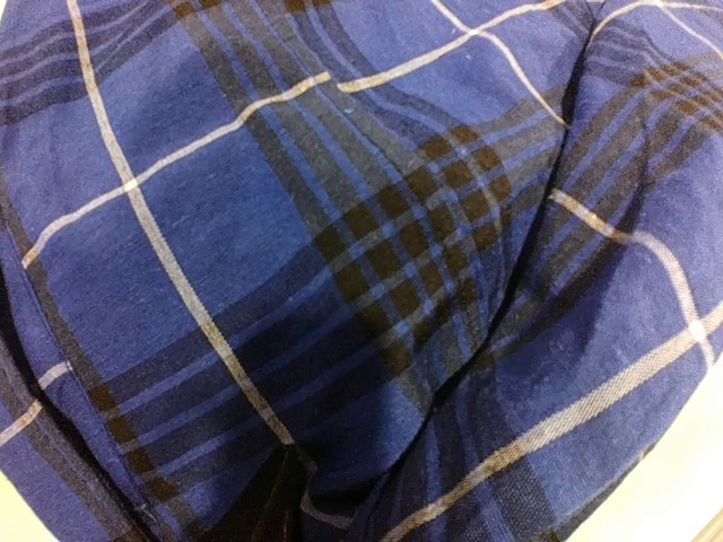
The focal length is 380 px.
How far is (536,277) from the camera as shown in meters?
0.093

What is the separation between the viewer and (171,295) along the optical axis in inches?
3.34

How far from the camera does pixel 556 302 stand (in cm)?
8.5

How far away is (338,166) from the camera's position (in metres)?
0.091

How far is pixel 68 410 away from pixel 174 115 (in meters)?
0.085

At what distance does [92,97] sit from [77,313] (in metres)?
0.065

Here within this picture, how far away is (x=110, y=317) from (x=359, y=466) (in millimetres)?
70

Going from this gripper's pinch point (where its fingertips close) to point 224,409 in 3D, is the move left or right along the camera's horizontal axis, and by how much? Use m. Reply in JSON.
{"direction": "left", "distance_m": 0.033}

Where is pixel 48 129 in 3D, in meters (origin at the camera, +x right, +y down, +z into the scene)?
(-0.092, -0.040, 0.084)

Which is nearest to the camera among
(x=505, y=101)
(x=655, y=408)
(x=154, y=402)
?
(x=655, y=408)

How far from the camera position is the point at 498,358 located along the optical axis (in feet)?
0.282

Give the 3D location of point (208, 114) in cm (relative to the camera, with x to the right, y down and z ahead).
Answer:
(-4.0, -4.0, 9.3)

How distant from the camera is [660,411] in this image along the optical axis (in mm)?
60

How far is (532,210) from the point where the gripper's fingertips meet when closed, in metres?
0.084

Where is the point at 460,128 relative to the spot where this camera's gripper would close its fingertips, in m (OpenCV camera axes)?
(0.028, -0.090, 0.006)

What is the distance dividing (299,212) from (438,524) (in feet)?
0.242

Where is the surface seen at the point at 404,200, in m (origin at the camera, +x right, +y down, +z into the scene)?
(0.011, -0.015, 0.089)

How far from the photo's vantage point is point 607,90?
4.22 inches

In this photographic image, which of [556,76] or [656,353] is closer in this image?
[656,353]

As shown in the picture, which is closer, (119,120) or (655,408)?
(655,408)

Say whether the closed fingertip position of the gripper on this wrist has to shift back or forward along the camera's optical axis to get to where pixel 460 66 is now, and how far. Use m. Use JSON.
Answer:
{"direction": "forward", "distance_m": 0.021}

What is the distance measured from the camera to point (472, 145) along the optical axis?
9.6 centimetres

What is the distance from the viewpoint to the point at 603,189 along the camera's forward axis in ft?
0.302

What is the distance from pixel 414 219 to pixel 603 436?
0.207ft

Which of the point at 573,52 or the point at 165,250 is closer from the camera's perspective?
the point at 165,250

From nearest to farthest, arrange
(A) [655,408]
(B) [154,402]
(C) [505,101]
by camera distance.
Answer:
(A) [655,408]
(B) [154,402]
(C) [505,101]
